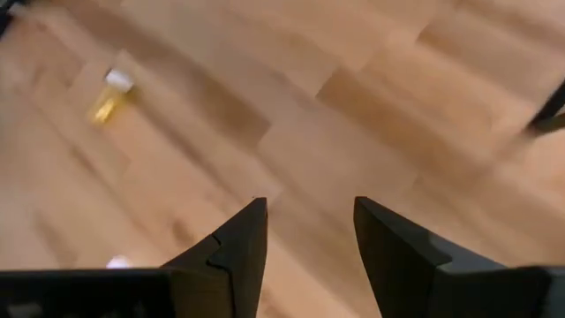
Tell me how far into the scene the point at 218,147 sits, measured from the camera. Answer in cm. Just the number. 30.2
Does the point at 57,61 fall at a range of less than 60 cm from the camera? yes
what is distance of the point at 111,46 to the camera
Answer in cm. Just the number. 36.5
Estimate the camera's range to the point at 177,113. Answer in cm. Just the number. 32.2
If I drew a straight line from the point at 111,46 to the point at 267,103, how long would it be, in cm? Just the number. 23.6
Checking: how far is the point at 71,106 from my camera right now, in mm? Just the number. 373
